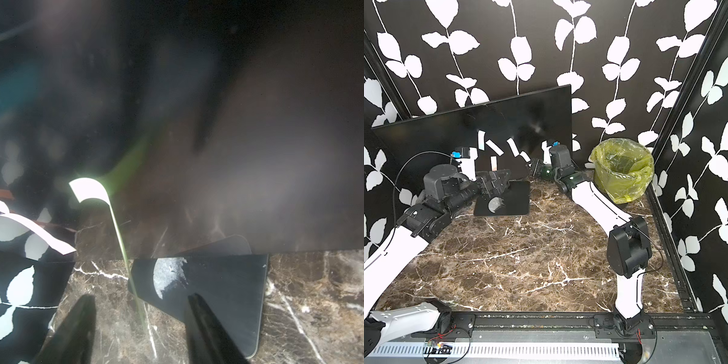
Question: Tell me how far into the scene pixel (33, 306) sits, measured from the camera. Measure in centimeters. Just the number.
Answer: 51.3

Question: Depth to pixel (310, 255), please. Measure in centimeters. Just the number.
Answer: 32.1

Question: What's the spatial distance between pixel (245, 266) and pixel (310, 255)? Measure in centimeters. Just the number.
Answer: 8.3

